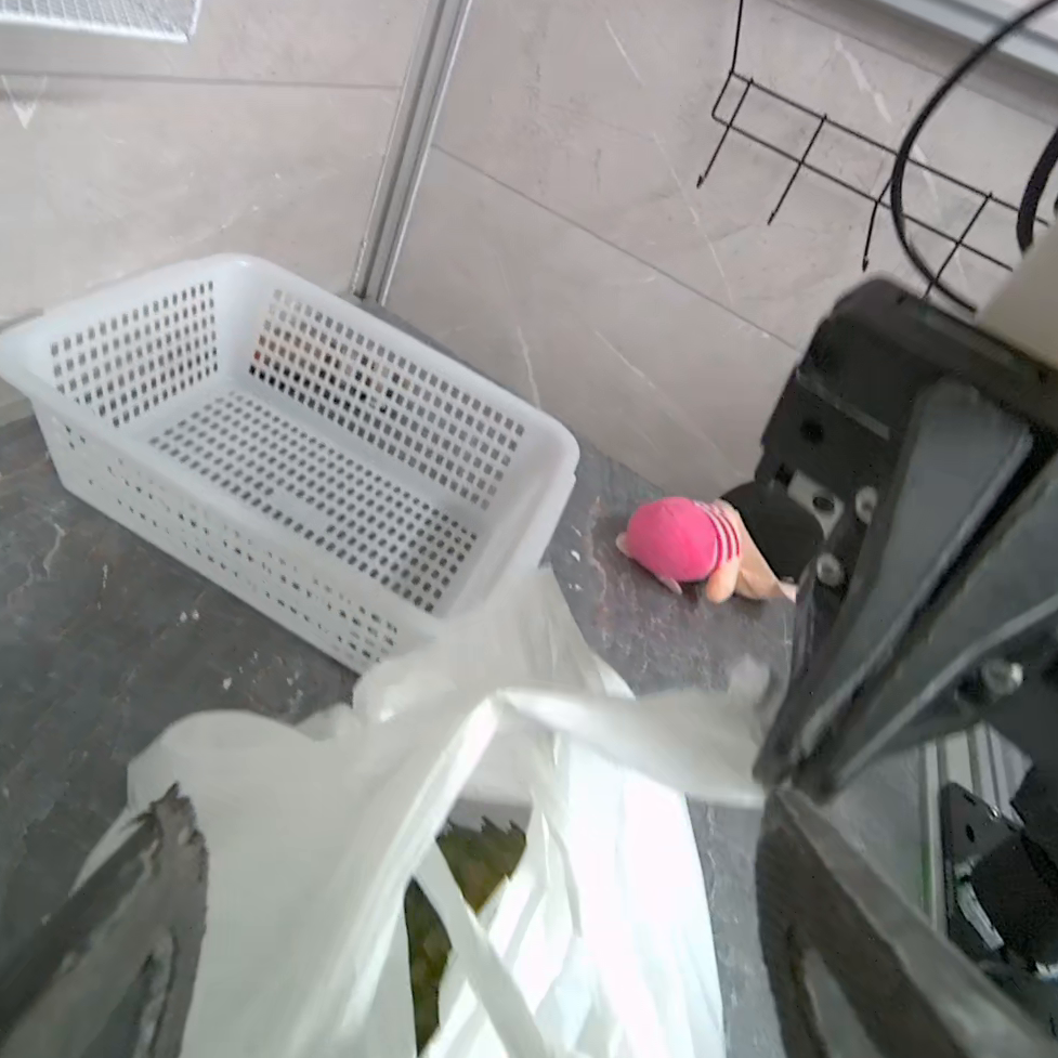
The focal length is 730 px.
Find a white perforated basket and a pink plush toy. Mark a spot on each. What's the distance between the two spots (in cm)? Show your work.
White perforated basket: pixel (249, 419), depth ≈ 63.3 cm
Pink plush toy: pixel (690, 540), depth ≈ 64.2 cm
Offset in the image plane ≈ 39.9 cm
Depth offset = 64.2 - 63.3 = 0.9 cm
Distance = √(offset in the image plane² + depth offset²) = √(39.9² + 0.9²) = 39.9 cm
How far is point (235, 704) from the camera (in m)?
0.431
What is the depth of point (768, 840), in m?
0.090
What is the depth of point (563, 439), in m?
0.593
